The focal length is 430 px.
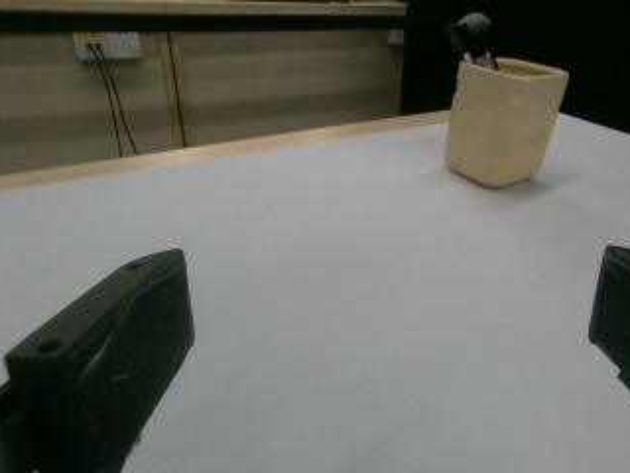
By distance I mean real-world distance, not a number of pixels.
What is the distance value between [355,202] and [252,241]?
0.11 metres

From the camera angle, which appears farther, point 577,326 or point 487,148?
point 487,148

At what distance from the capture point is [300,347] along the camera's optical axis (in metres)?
0.24

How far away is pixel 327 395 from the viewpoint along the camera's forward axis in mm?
210

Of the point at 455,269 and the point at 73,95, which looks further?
the point at 73,95

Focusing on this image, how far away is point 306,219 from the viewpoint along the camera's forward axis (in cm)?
35.3

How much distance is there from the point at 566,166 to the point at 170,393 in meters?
0.47

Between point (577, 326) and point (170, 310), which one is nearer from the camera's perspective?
point (170, 310)

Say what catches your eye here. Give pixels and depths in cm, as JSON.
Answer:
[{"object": "cream square cup", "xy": [504, 123], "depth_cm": 37.0}]

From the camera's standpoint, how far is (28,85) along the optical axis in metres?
1.22

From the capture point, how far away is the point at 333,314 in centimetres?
25.9

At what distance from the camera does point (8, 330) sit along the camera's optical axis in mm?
243

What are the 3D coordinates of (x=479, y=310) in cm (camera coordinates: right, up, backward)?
(10.4, -4.7, -26.3)

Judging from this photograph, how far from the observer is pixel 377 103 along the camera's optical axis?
1.87 m

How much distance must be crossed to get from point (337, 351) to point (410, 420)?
0.178 feet

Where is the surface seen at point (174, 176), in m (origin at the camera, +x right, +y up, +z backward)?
(-0.133, 0.057, -0.416)

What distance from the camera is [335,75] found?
5.590 feet

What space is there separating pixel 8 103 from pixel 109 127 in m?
0.25
